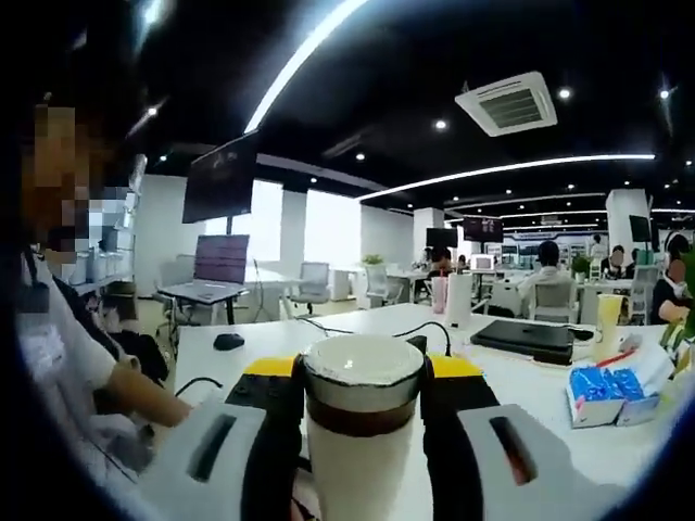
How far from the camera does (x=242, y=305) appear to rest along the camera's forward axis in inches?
105.09

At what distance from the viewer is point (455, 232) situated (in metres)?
3.805

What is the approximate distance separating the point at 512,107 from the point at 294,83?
7.890 feet

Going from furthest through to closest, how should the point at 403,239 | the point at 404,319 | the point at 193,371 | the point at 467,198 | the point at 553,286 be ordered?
the point at 403,239 → the point at 467,198 → the point at 553,286 → the point at 404,319 → the point at 193,371

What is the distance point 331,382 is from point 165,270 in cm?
258.0

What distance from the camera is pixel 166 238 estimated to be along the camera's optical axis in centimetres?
321.6

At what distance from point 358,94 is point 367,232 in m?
4.054

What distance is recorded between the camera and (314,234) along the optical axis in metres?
5.262

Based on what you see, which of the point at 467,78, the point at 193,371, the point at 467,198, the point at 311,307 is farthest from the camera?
the point at 467,198

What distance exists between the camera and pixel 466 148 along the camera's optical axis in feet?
10.433

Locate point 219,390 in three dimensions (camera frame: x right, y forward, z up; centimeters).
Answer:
(-27.4, 32.8, -26.9)

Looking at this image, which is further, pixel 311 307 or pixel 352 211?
pixel 352 211

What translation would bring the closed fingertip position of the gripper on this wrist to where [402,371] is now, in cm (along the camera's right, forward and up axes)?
(0.7, -4.1, 0.5)

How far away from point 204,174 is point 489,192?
573.1 centimetres

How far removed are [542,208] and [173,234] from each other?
8.726 m

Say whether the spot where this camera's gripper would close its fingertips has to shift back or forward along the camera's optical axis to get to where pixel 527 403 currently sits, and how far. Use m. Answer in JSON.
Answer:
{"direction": "forward", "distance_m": 0.148}

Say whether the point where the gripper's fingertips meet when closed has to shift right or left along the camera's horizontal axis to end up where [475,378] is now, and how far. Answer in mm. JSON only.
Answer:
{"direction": "right", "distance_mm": 36}

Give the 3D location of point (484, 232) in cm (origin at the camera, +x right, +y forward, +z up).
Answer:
(167.5, 273.9, 27.4)

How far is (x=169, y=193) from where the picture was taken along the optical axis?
10.664 ft

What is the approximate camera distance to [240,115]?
2432mm

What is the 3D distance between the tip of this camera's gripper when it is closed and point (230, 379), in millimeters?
435

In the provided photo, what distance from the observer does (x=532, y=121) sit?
1.688 m

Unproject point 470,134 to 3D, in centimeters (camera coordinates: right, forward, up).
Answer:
(164.0, 276.7, 176.1)

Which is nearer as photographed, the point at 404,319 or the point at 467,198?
the point at 404,319

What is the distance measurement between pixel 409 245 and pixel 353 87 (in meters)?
5.226

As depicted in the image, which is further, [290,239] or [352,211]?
[352,211]

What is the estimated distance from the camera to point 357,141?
3458 mm
